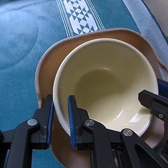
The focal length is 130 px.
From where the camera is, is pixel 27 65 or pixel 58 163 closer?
pixel 58 163

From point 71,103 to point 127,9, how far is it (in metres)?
0.226

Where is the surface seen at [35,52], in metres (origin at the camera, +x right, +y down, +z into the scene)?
(-0.077, -0.050, 0.182)

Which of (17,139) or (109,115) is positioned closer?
(17,139)

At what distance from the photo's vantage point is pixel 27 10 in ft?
0.641

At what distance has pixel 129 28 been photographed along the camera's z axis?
0.212m

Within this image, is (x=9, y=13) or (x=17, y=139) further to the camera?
(x=9, y=13)

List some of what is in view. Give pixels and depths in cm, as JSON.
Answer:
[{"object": "pinkish-beige handled dish", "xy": [132, 36], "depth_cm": 13.6}, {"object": "cream bowl", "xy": [105, 85], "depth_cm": 15.7}]

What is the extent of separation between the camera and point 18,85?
16.8 centimetres

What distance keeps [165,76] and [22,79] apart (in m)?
0.199

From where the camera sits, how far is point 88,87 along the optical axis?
0.507ft

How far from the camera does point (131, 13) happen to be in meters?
0.210

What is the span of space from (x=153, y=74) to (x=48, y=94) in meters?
0.113

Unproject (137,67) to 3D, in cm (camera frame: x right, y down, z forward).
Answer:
(6.3, -1.7, 13.7)

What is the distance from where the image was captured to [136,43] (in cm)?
13.9

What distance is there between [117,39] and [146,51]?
0.041 m

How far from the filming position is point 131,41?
13.9 cm

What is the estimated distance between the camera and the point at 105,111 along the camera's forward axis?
0.508 ft
